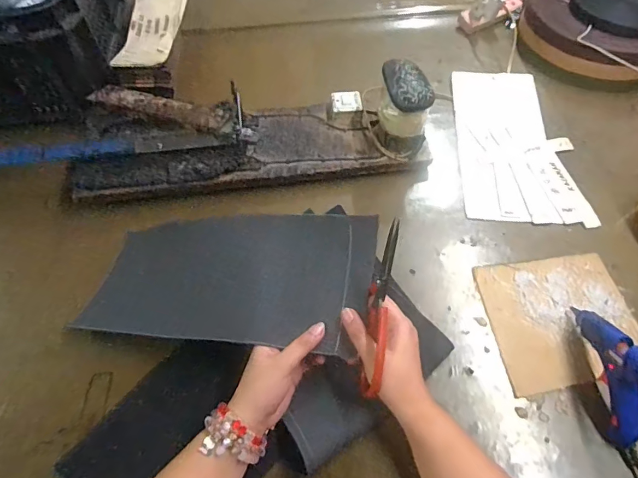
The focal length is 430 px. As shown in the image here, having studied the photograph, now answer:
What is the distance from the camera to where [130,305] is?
21.09 inches

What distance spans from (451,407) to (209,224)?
1.180ft

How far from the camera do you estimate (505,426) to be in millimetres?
451

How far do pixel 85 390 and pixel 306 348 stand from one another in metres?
0.263

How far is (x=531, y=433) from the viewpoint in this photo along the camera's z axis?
0.446 metres

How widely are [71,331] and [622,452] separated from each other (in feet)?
2.030

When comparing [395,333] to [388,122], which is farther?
[388,122]

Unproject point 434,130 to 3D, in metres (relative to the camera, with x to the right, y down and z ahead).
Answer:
(0.192, -0.179, 0.694)

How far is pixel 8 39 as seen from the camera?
62.0cm

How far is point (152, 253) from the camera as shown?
566mm

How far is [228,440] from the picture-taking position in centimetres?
40.0

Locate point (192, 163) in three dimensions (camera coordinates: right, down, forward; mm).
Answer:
(-174, -107, 620)

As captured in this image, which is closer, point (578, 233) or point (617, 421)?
point (617, 421)

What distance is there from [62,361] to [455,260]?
0.484 m

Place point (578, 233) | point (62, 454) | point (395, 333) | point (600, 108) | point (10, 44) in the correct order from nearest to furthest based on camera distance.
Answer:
1. point (395, 333)
2. point (62, 454)
3. point (578, 233)
4. point (10, 44)
5. point (600, 108)

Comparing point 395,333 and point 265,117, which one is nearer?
point 395,333

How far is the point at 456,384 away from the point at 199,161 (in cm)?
44.2

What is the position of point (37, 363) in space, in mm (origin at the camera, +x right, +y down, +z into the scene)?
(-314, 139, 521)

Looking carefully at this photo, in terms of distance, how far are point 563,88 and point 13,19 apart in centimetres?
84.4

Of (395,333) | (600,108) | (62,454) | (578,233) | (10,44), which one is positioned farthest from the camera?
(600,108)

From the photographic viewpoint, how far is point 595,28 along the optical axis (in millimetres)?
723

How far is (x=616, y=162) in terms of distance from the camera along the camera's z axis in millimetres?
637

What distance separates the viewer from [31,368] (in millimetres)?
518
